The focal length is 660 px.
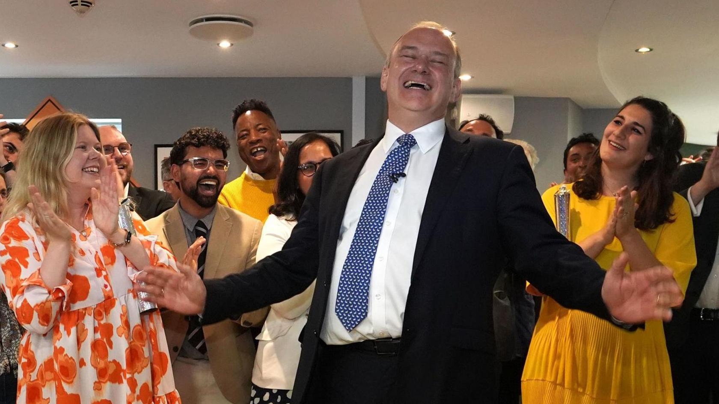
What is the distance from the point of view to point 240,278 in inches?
68.9

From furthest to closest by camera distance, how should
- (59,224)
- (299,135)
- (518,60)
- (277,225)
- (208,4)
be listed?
(299,135) > (518,60) > (208,4) > (277,225) > (59,224)

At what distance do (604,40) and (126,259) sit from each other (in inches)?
192

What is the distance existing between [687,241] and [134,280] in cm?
204

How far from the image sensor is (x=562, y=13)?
5.13 m

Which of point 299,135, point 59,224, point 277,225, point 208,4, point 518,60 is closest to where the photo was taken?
point 59,224

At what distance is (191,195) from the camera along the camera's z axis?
2.86m

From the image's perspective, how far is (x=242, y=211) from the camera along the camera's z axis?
3.45 meters

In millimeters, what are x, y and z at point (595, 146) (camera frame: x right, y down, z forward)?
(1531, -360, 4277)

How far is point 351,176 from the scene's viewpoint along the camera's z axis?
1855mm

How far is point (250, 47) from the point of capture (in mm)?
6859

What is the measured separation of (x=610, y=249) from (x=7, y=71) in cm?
787

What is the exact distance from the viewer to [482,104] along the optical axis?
812cm

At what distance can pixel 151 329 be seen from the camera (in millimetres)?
2389

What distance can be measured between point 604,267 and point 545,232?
1067 mm

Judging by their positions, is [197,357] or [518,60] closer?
[197,357]

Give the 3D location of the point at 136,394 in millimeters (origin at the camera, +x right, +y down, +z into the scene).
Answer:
(-760, 658, 2246)

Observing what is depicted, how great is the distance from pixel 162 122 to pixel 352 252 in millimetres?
7267

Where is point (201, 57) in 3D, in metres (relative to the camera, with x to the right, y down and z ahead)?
(-1.76, -1.62, 7.34)

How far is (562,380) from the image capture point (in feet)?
7.89

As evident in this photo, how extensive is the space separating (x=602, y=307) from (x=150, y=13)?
526cm

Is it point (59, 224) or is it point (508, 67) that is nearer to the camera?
point (59, 224)

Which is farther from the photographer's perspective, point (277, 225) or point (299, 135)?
point (299, 135)
